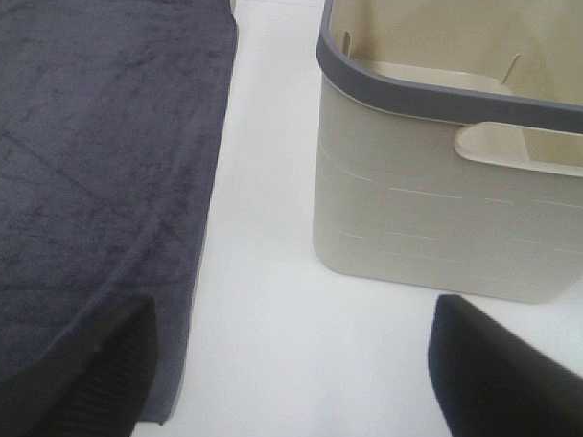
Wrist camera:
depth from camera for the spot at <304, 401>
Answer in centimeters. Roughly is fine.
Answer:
35 cm
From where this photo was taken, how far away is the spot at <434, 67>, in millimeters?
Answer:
599 mm
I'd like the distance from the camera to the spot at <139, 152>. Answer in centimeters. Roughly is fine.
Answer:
47 cm
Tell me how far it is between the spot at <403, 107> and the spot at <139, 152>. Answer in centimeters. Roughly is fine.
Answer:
31 cm
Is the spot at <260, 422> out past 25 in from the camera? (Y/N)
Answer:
N
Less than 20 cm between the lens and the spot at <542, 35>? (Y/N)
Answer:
N
